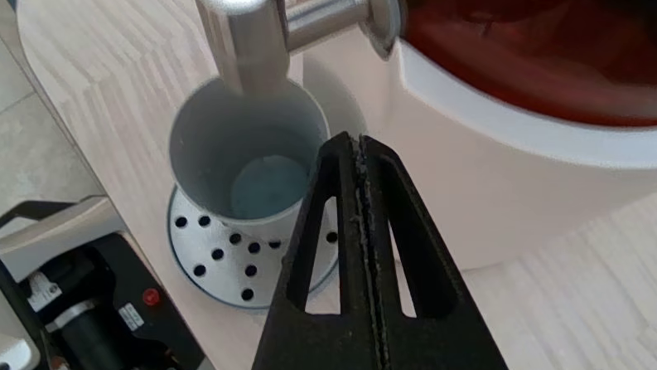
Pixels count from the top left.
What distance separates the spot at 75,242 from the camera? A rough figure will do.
92 centimeters
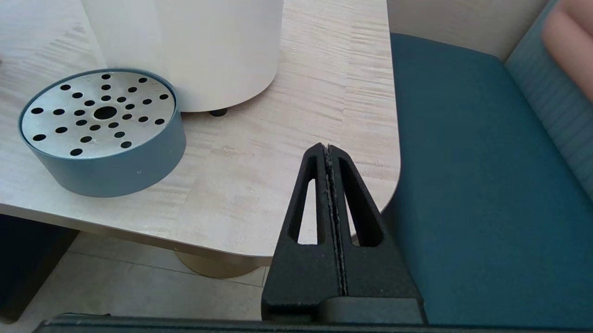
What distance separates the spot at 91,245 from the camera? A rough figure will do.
98 centimeters
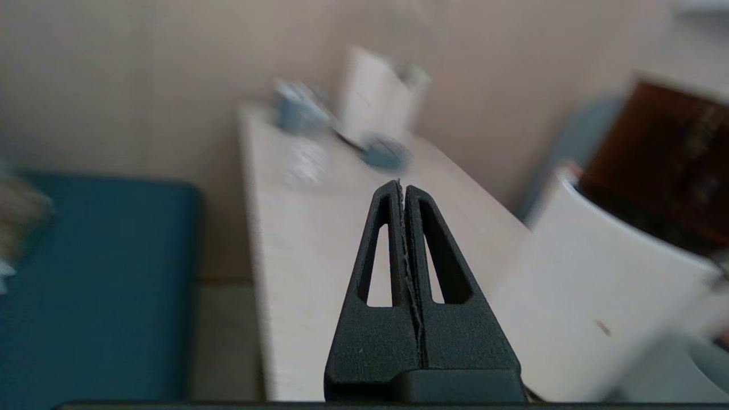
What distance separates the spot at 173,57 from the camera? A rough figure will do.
108 centimeters
